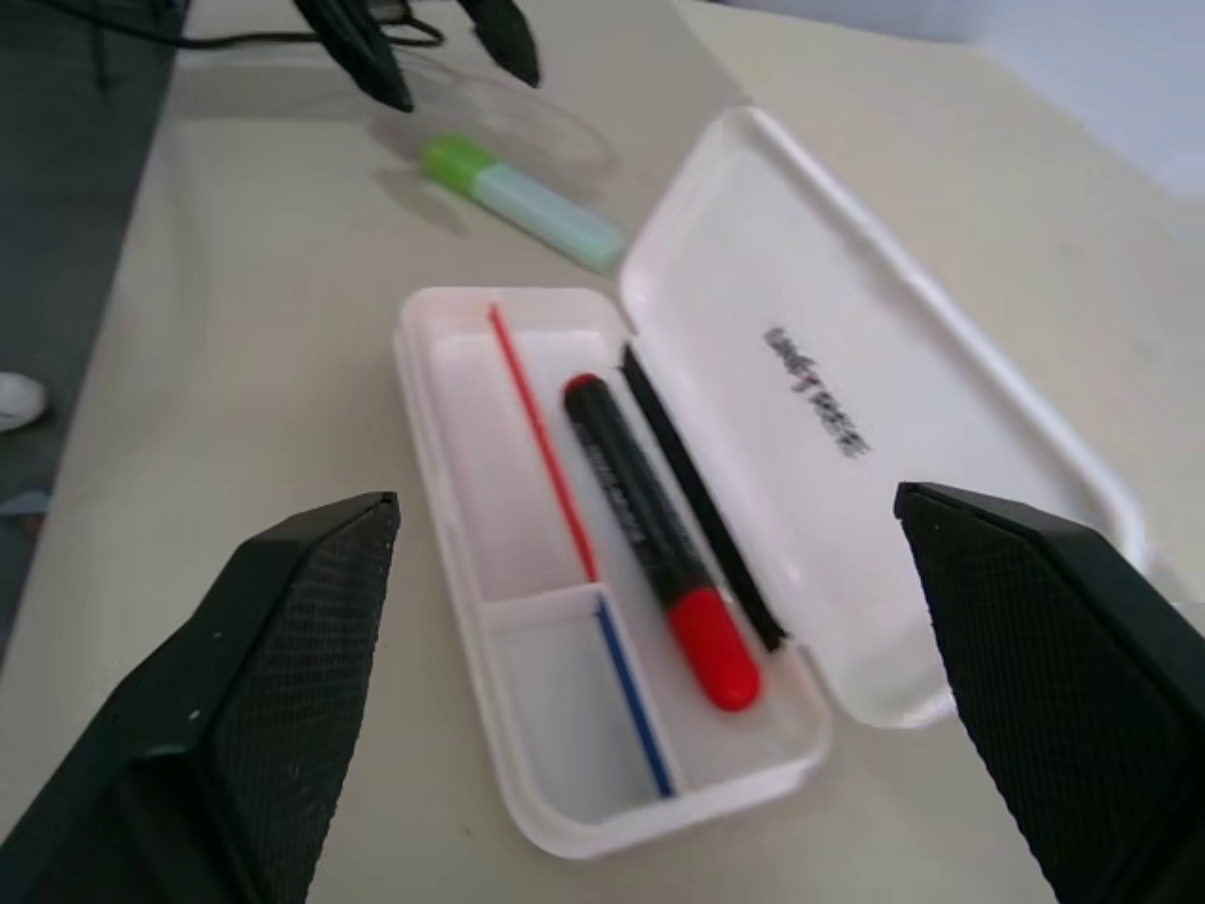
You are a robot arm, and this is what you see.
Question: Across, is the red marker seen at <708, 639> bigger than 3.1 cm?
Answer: No.

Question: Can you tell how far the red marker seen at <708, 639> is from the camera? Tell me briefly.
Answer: 21.3 cm from the camera.

